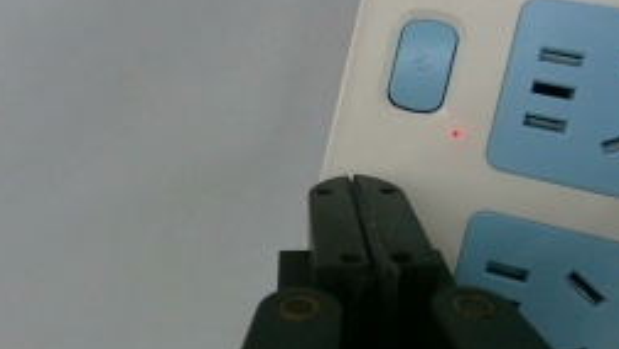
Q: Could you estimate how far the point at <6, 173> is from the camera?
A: It's about 16.6 centimetres away.
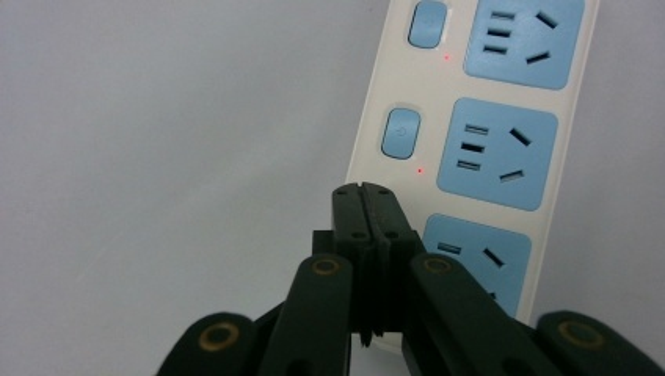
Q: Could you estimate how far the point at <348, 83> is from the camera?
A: It's about 16.0 centimetres away.
